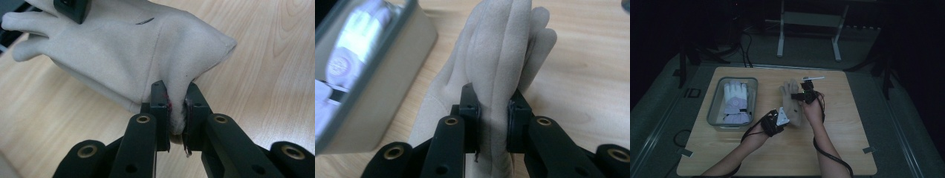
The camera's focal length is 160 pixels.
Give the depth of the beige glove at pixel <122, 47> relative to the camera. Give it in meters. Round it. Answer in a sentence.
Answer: The beige glove at pixel <122, 47> has a depth from the camera of 0.13 m.
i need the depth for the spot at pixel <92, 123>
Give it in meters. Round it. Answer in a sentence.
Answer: The distance from the camera to the spot at pixel <92, 123> comes out to 0.22 m.
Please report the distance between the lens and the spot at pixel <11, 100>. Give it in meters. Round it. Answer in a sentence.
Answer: The camera is separated from the spot at pixel <11, 100> by 0.28 m.
